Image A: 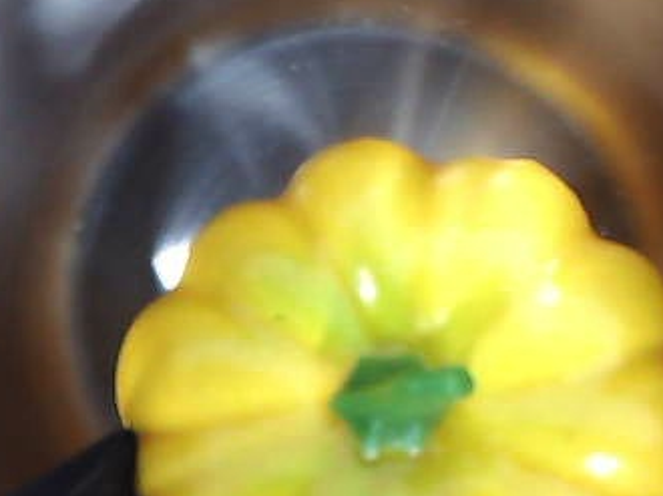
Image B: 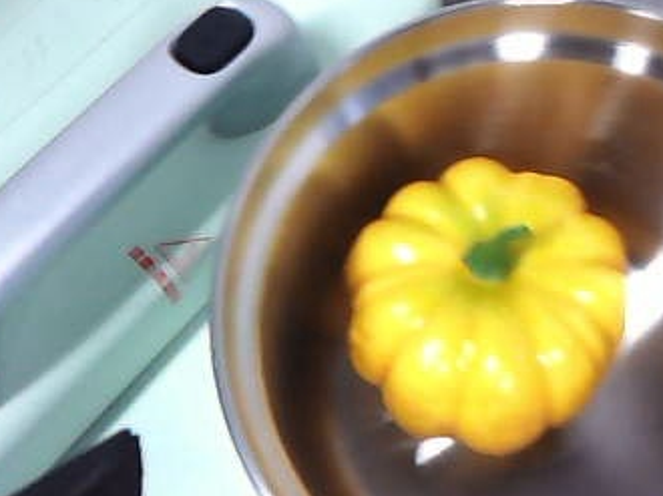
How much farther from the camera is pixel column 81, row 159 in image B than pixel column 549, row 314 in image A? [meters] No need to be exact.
0.13 m.
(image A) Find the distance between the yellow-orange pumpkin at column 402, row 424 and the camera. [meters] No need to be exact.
0.10 m.
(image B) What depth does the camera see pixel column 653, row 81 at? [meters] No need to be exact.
0.23 m.
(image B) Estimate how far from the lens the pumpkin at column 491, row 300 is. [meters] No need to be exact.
0.23 m.
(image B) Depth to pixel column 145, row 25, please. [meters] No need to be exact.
0.29 m.
